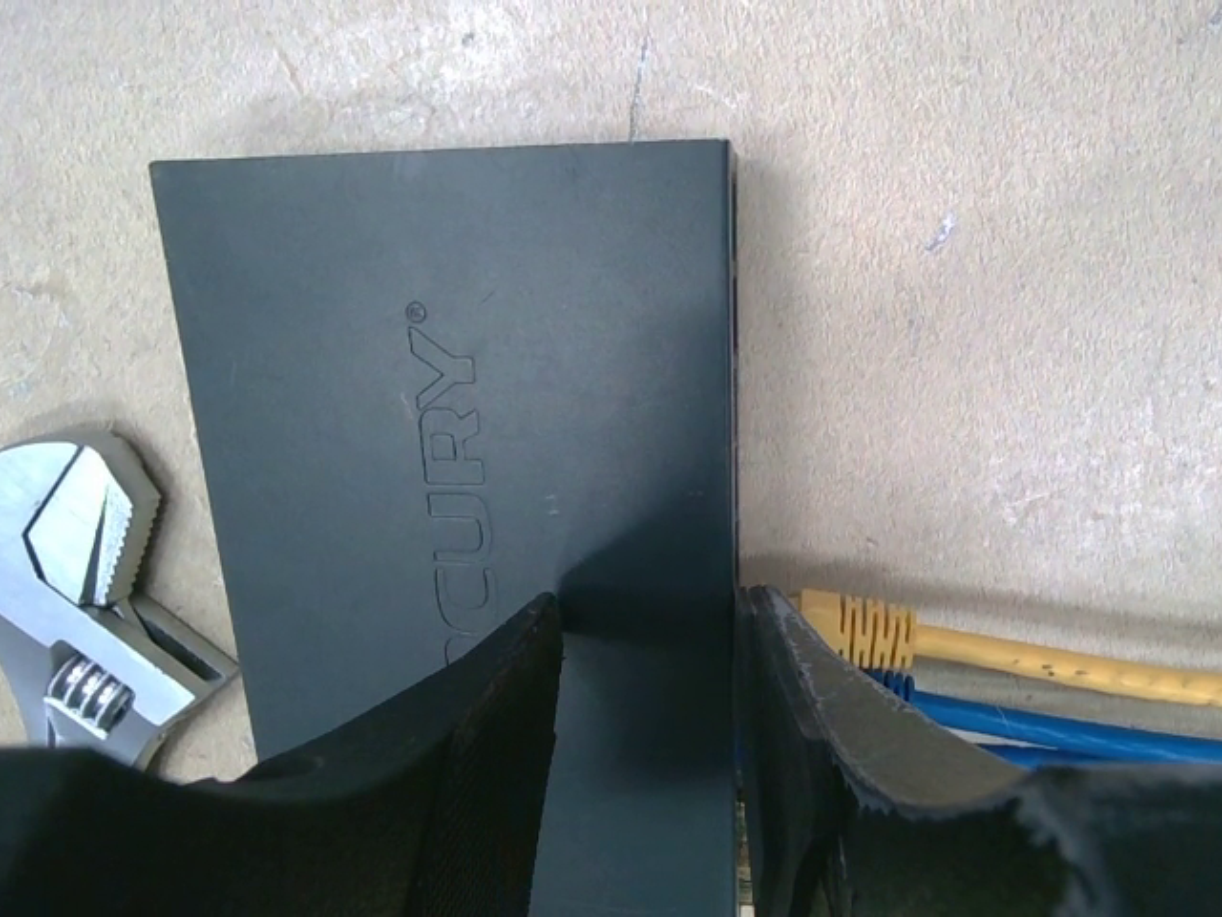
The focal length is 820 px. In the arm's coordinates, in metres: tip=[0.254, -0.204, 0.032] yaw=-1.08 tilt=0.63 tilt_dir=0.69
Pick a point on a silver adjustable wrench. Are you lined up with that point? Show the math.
Silver adjustable wrench: pixel (41, 524)
Spot straight below the gripper: (660, 600)
Gap right in the image ~ -0.135 m
Gap up in the image ~ 0.005 m
Image right, in the arm's axes = (cos(yaw), sin(yaw)) = (cos(-1.08), sin(-1.08)) = (0.471, -0.882)
Image up, in the arm's axes = (-sin(yaw), cos(yaw)) = (0.882, 0.471)
Move = gap right * image right + gap up * image up = -0.135 * (0.471, -0.882) + 0.005 * (0.882, 0.471) = (-0.059, 0.121) m
Goal = tip + move = (0.254, -0.204) + (-0.059, 0.121) = (0.195, -0.083) m
Length of the move = sqrt((-0.059)**2 + 0.121**2) = 0.135 m
Lined up (within 0.02 m)? 0.135 >= 0.02, so no
